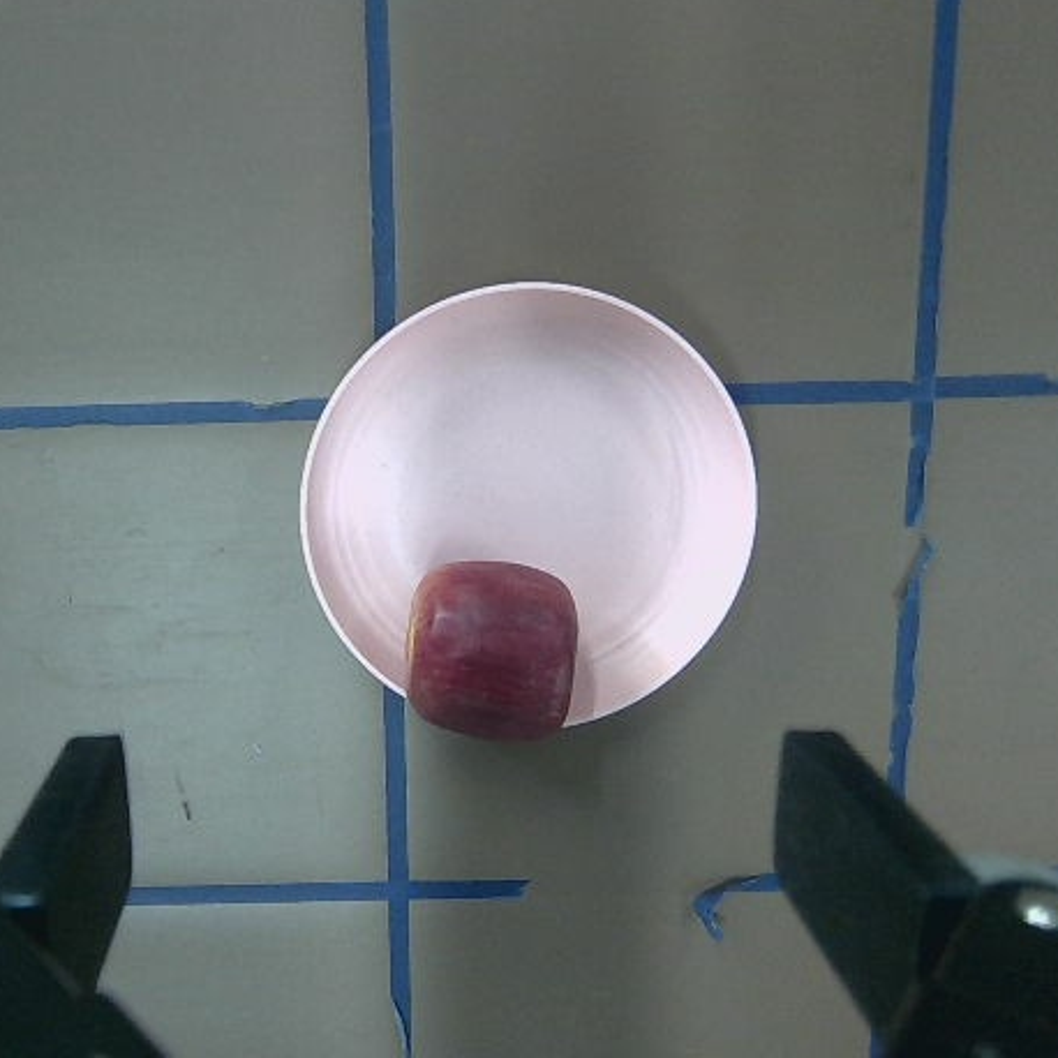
Width-wise, the apple comes in at 6.7 centimeters.
The plate is at a depth of 48.1 centimeters.
